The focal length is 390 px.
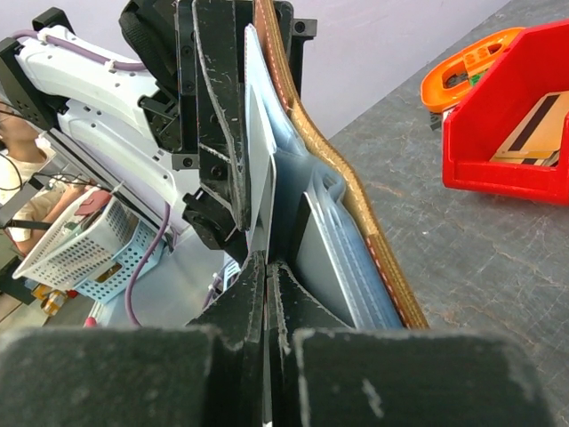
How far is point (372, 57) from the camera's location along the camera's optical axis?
0.74 meters

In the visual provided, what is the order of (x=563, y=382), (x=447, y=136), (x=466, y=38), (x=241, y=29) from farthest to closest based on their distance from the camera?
(x=466, y=38) > (x=447, y=136) > (x=563, y=382) > (x=241, y=29)

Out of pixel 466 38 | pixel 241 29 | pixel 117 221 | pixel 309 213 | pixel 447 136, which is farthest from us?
pixel 117 221

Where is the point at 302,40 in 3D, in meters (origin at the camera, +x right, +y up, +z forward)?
(0.011, 0.102, 0.226)

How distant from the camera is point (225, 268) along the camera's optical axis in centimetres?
63.6

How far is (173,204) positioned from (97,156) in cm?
39.6

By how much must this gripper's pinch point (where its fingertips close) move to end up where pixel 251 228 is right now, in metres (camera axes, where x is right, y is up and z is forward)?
(-0.007, 0.011, 0.015)

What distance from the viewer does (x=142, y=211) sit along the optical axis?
2.812 feet

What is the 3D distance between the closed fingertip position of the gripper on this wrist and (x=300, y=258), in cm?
3.5

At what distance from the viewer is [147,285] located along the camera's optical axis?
32.25 inches

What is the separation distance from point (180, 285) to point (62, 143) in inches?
14.70

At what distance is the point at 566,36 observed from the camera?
0.37 m

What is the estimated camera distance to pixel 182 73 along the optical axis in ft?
0.69

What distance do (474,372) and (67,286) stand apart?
967mm

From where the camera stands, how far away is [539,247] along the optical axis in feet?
1.04

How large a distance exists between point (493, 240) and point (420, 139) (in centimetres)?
22.7

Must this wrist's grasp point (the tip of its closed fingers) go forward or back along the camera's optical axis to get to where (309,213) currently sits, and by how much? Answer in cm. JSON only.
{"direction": "back", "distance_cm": 4.7}

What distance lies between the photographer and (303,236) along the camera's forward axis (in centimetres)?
11.0

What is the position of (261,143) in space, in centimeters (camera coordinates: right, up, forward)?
(-0.7, 2.1, 11.8)

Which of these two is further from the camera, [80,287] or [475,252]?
[80,287]

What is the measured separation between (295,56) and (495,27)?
0.56 meters

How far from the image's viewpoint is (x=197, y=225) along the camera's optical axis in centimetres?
49.1

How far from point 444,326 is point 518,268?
7.6 cm

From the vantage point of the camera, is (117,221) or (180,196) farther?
(117,221)

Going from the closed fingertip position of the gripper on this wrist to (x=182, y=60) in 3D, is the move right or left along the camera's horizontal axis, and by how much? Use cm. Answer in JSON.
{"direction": "left", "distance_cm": 4.9}

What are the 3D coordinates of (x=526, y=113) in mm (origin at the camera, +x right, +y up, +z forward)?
(261, 108, 422)

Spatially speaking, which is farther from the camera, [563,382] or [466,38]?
[466,38]
